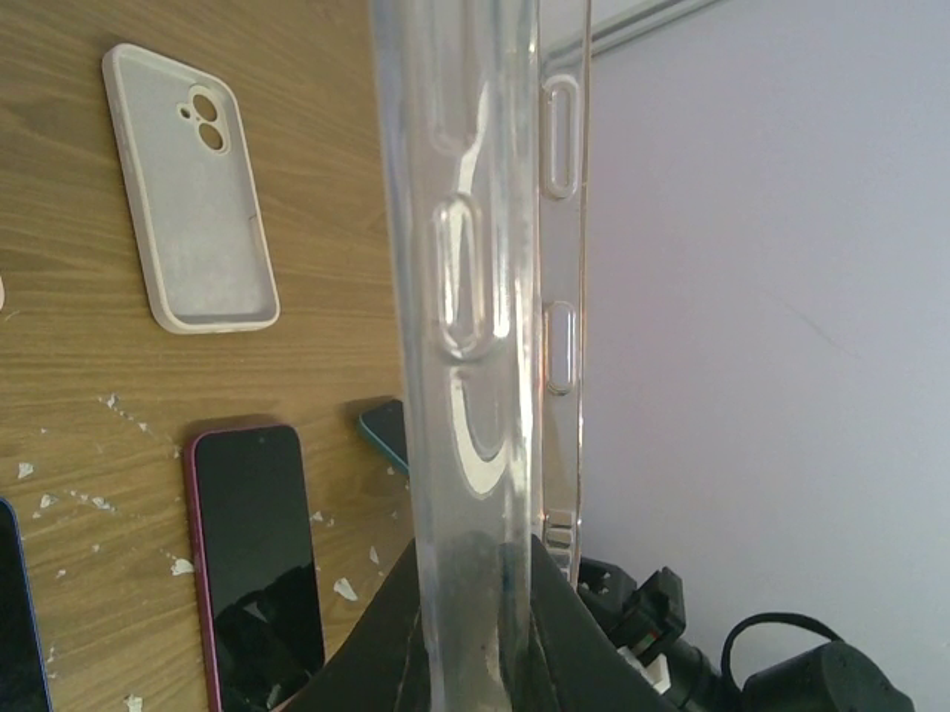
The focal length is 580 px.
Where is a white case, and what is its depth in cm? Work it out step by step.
Location: (193, 196)
Edge pixels: (163, 56), (220, 331)
Apparent span = √((220 − 163)² + (331 − 56)²) = 281 px
Physical span ≈ 15.5 cm
Distance = focal length × physical span ÷ apparent span = 580 × 15.5 ÷ 281 = 32.0 cm
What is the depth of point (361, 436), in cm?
40.9
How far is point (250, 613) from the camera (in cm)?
29.7
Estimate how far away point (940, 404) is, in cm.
60.0
